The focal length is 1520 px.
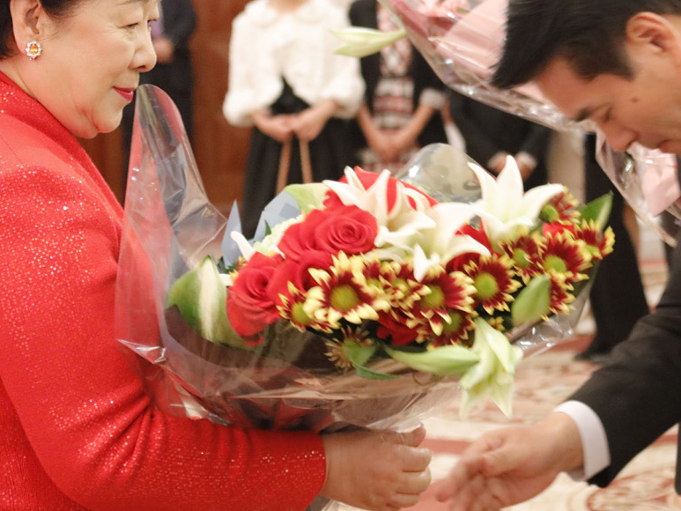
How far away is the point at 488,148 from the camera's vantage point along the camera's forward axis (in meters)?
5.73

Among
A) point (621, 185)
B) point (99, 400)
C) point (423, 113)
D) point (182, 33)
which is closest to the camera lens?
point (99, 400)

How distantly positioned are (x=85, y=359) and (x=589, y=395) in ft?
2.46

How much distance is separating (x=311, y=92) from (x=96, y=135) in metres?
4.95

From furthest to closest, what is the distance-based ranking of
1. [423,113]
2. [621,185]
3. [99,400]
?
[423,113] > [621,185] > [99,400]

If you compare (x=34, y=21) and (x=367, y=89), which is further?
(x=367, y=89)

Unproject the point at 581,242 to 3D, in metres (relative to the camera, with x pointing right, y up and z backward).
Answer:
(0.24, 0.01, -1.50)

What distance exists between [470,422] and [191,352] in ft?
11.8

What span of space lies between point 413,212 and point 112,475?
1.22 feet

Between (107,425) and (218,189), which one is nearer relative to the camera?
(107,425)

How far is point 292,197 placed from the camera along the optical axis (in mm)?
1592

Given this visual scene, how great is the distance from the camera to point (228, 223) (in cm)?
159

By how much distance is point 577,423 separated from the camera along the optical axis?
6.20 ft

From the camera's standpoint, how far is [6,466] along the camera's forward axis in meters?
1.51

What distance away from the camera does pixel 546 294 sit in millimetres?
1452

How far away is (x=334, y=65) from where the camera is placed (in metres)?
6.51

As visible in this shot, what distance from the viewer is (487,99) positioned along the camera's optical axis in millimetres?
2183

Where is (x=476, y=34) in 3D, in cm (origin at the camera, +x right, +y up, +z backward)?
(18, 30, -205)

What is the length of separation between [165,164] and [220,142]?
26.4ft

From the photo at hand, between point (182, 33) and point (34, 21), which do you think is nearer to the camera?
point (34, 21)

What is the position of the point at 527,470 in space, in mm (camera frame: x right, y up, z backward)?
(227, -260, -1863)

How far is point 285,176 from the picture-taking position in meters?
6.59

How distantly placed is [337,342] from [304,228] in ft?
0.36
